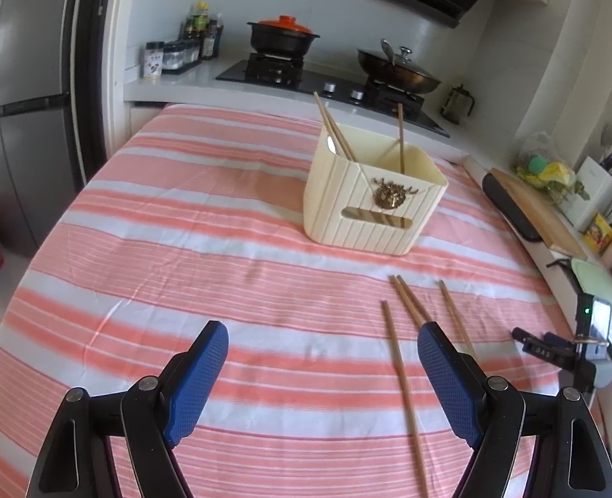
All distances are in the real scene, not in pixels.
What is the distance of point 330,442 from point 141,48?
3.143 feet

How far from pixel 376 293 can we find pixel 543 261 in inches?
17.09

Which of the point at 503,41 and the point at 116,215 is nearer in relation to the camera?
the point at 116,215

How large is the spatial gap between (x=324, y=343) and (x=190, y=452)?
6.48 inches

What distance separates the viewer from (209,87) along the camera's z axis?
601 mm

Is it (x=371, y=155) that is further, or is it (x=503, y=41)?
(x=503, y=41)

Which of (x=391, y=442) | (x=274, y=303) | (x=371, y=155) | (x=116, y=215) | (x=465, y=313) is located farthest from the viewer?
(x=371, y=155)

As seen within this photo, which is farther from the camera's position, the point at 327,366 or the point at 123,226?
the point at 123,226

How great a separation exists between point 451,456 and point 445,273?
10.36 inches

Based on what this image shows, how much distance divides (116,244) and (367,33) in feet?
3.989

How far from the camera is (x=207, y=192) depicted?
0.388 metres

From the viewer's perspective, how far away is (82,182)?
2.223 feet

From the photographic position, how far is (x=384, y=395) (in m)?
0.239

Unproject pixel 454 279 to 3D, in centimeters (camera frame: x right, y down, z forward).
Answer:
(22.3, 4.6, 38.5)

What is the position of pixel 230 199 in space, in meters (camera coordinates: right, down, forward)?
(-0.107, -0.070, 0.389)

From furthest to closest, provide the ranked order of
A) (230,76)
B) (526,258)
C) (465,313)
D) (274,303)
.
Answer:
(230,76), (526,258), (465,313), (274,303)

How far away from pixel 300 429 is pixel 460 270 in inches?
13.28

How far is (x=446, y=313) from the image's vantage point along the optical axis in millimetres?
333

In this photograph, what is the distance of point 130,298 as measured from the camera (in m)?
0.247

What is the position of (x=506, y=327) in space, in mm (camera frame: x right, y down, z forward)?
(297, 118, 334)

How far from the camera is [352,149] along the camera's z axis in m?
0.401

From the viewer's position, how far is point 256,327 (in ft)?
0.872

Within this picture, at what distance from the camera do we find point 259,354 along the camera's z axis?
0.247 m
